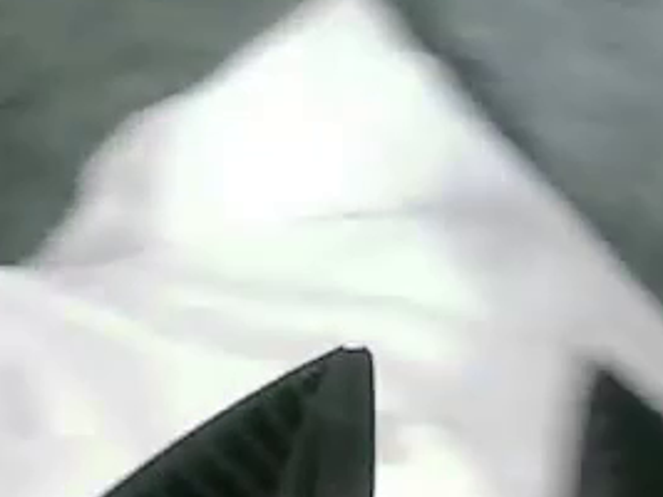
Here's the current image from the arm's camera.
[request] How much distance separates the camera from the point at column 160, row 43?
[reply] 22.8 cm
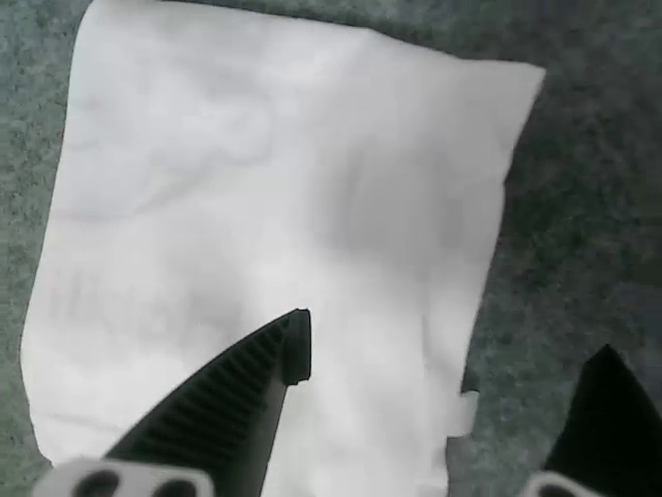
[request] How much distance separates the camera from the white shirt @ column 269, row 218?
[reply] 17.0 cm
